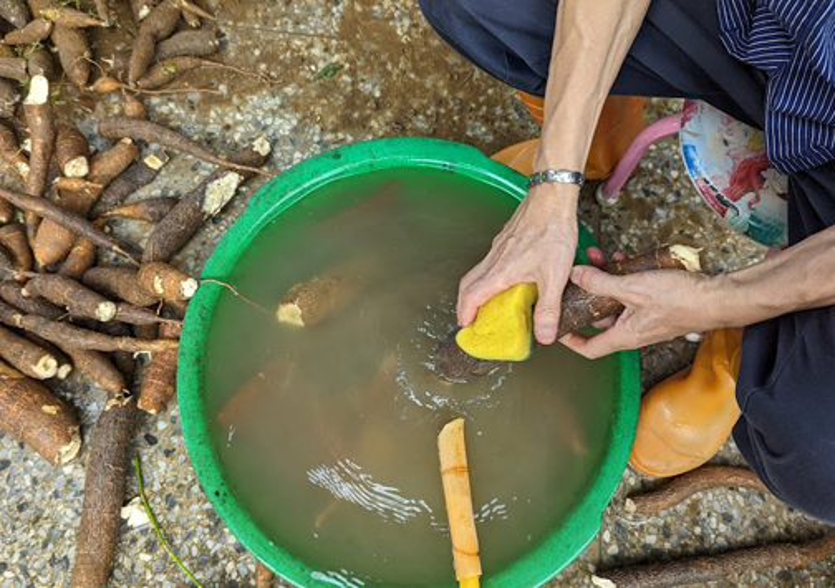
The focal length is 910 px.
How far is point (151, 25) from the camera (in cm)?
124.8
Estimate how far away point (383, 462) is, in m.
1.00
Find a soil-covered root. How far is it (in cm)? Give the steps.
Pixel: (166, 141)
Edges: (100, 121), (272, 176)
Size in pixels = sqrt((272 - 100)^2 + (176 - 121)^2) = 181 px
Physical size: about 24.0 cm
Distance from the camera = focal length * physical size / size in pixels = 910 * 24.0 / 181 = 120.7 cm
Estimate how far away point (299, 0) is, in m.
1.32
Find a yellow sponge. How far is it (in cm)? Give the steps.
Pixel: (502, 327)
Edges: (474, 356), (535, 285)
Size in pixels = sqrt((535 - 474)^2 + (356 - 285)^2) = 94 px
Physical size: about 8.9 cm
Distance from the camera = focal length * physical size / size in pixels = 910 * 8.9 / 94 = 86.2 cm
